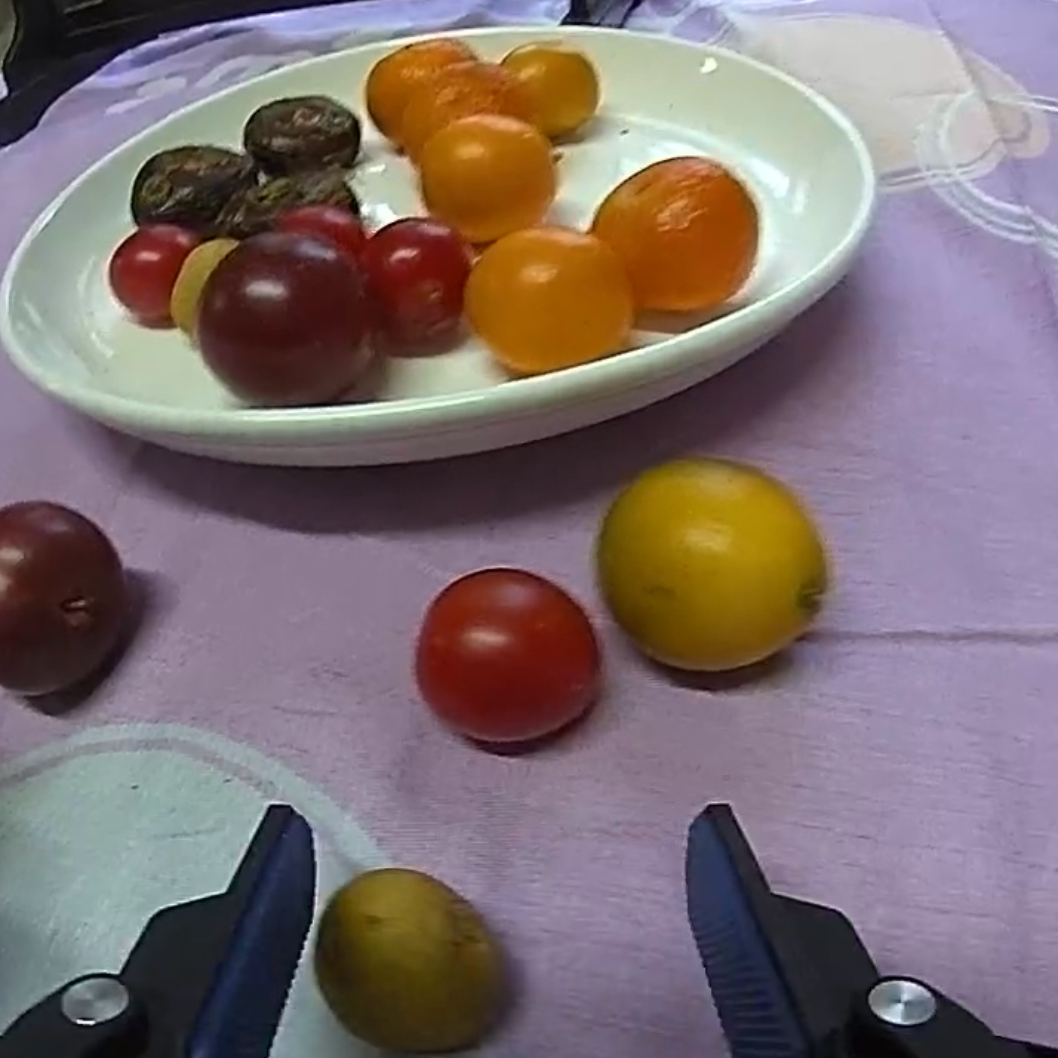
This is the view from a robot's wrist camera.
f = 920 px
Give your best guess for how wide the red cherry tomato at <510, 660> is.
For the red cherry tomato at <510, 660>, the width is 3.1 centimeters.

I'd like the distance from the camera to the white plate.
Seen from the camera, the white plate lies at a depth of 29.3 centimeters.

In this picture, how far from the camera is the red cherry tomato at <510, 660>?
The red cherry tomato at <510, 660> is at a depth of 14.8 centimeters.

